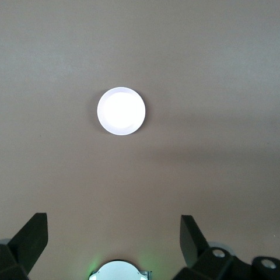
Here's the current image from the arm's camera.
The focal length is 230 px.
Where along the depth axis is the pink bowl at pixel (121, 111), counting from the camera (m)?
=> I'd estimate 0.602m.
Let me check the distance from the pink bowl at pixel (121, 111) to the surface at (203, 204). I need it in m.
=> approx 0.363m
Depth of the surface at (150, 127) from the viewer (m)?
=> I'd say 0.619m.
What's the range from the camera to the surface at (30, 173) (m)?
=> I'd say 0.628m.
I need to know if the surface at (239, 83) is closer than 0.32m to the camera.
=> no
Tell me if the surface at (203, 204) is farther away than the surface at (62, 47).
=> yes
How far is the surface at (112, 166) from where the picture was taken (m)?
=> It's about 0.637m away.
